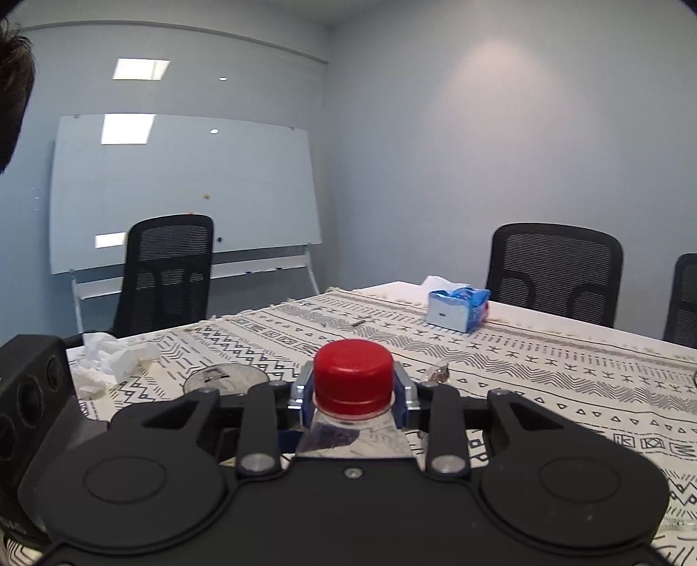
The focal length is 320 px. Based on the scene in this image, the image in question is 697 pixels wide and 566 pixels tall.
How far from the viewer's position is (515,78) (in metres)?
1.419

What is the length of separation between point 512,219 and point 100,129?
8.162 feet

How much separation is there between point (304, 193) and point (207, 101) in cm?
103.7

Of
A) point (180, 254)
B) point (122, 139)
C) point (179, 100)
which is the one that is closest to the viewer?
point (180, 254)

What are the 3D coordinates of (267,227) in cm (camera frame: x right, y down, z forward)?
(-58.4, -43.2, 216.1)

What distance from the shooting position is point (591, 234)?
783 millimetres

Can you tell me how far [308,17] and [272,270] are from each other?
7.904ft

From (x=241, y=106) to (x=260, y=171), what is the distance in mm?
563

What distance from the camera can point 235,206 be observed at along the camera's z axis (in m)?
2.008

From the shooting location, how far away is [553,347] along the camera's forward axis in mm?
570

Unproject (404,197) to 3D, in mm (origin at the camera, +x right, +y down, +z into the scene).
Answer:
(345, -622, 2085)

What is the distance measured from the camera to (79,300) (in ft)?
4.269

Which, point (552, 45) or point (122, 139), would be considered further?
point (122, 139)

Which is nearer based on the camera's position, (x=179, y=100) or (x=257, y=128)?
(x=179, y=100)

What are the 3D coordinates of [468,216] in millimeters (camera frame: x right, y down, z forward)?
(680, -436, 1788)

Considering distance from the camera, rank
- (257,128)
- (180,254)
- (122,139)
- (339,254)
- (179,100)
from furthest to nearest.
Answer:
(339,254) → (257,128) → (179,100) → (122,139) → (180,254)

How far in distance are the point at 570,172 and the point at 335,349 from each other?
5.824 ft

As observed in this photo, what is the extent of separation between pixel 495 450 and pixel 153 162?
2.155 m

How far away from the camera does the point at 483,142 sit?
1.651 metres

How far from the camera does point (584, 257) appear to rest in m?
0.808

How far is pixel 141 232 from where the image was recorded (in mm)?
1010

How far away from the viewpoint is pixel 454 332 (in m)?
0.664

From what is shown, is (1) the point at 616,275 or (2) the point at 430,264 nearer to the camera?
(1) the point at 616,275
